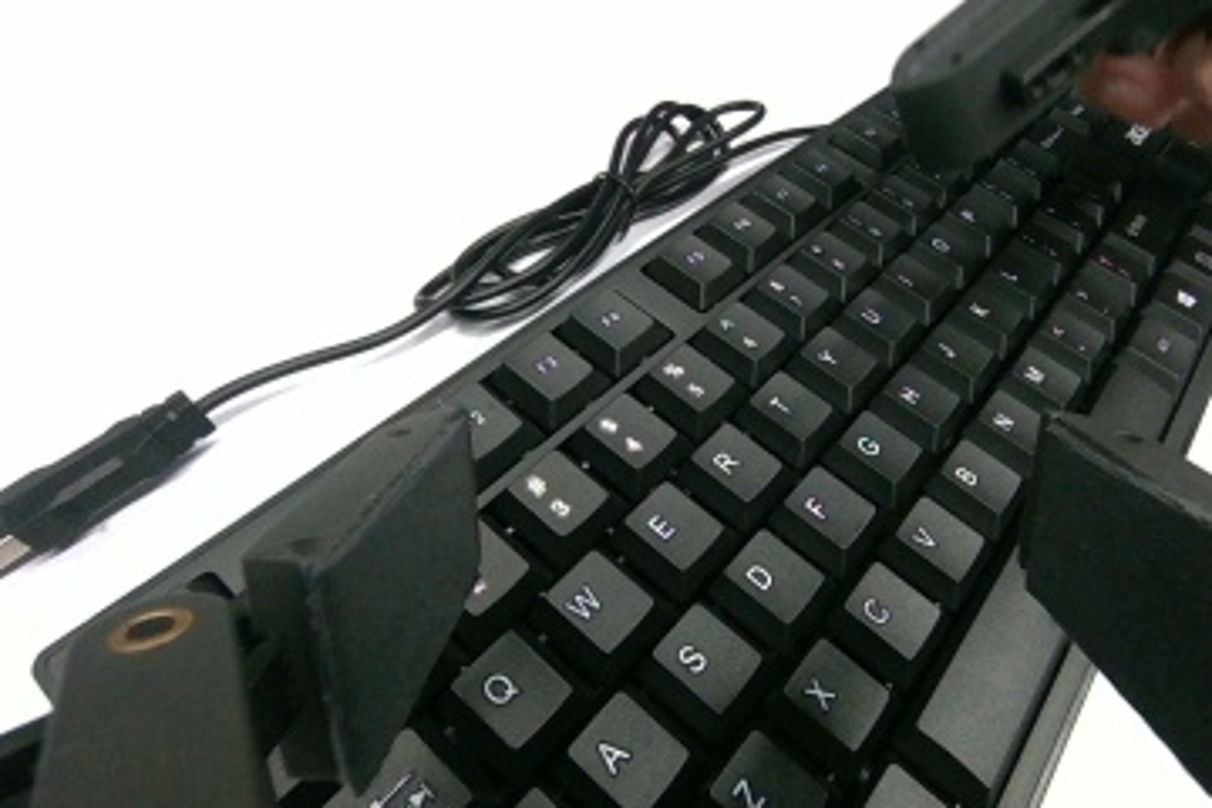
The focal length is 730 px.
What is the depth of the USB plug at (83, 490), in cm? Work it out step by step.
Real size ~ 1.2 cm
Endpoints: (66, 460), (100, 518)
Size in the image = sqrt((100 - 66)**2 + (518 - 460)**2) = 67 px
Depth = focal length * real size / size in the image = 730 * 1.2 / 67 = 13.1 cm
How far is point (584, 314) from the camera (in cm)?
15.5
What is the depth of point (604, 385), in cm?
15.0
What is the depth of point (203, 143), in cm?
20.8
